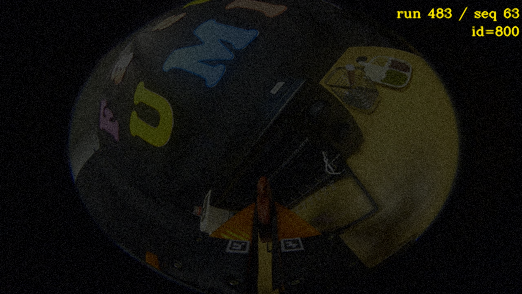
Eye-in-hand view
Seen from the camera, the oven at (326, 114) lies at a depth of 15.4 cm.
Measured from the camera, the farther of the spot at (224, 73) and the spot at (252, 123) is the spot at (224, 73).
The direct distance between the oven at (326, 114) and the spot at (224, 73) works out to 41.5 cm.
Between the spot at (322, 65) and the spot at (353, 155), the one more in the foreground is the spot at (353, 155).
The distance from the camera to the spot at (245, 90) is 43.5 cm.
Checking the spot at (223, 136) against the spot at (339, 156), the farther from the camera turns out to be the spot at (223, 136).
